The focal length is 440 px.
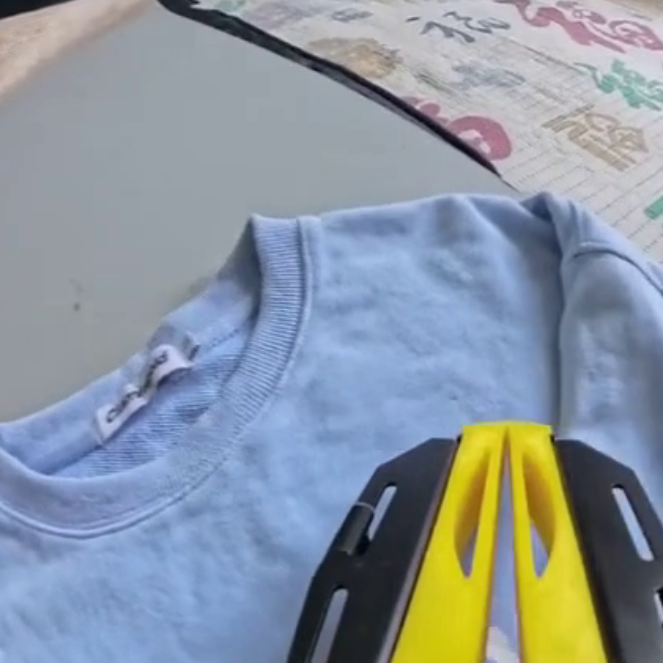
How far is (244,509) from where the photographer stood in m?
0.179

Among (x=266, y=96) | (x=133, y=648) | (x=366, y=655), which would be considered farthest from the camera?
(x=266, y=96)

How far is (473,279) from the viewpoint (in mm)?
217

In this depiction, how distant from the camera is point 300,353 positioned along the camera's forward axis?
0.695ft

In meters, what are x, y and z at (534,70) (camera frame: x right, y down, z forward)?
(0.176, -0.274, 0.381)

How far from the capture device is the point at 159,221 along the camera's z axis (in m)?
0.312

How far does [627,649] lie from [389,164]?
300 millimetres

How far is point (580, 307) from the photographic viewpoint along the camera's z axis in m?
0.182

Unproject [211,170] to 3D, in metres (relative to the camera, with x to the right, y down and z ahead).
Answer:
(-0.095, -0.120, 0.335)

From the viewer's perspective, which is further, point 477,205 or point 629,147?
point 629,147

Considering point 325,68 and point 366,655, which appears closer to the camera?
point 366,655

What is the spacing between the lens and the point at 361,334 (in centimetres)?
21.2

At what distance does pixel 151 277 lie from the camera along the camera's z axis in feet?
0.917

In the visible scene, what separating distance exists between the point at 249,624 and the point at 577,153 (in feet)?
1.194

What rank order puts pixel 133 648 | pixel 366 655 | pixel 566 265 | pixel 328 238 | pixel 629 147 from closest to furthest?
1. pixel 366 655
2. pixel 133 648
3. pixel 566 265
4. pixel 328 238
5. pixel 629 147

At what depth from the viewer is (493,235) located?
229mm

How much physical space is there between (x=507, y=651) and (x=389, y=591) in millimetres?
105

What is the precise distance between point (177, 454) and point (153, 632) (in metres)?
0.078

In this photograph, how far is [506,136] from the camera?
0.317 m

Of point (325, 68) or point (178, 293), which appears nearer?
point (178, 293)

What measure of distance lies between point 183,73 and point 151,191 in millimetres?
245

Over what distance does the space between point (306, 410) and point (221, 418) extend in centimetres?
4.1

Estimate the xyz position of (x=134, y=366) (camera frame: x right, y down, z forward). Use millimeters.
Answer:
(-106, 14, 234)
